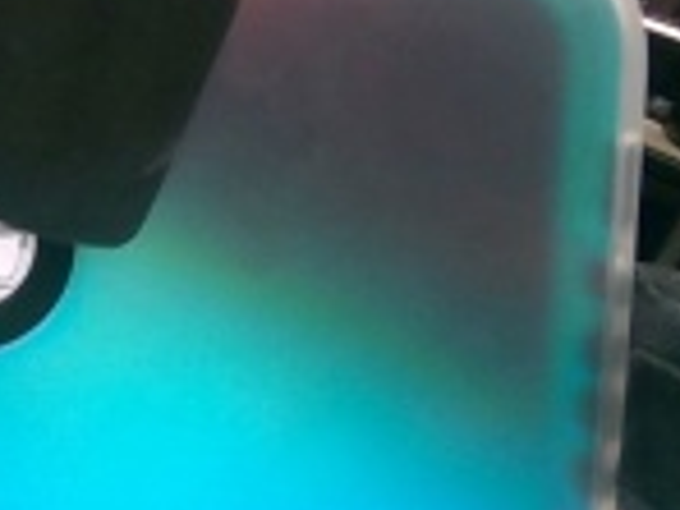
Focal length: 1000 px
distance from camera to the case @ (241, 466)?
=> 81 mm.
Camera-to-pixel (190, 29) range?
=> 77 mm.
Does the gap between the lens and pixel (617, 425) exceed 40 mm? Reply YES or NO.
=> YES.
